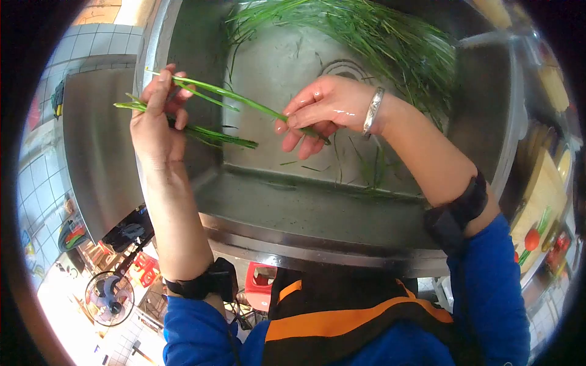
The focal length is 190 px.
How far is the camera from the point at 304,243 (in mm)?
254

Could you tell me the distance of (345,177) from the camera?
0.37 meters

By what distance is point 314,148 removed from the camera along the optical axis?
210mm

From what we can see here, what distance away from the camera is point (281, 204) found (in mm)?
316

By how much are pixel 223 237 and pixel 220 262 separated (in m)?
0.05

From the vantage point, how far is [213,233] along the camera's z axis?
26.6 centimetres

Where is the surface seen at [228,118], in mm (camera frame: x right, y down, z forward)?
(-158, -157, 350)

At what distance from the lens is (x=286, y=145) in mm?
205

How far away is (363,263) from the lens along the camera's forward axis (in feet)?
0.85

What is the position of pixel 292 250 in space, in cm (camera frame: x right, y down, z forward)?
(-1.4, 8.2, 25.9)

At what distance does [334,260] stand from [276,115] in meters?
0.21

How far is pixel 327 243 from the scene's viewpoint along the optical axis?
25.2cm

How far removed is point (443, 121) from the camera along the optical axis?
28.1cm

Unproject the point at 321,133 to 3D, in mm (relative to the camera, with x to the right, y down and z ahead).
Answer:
(22, -69, 211)
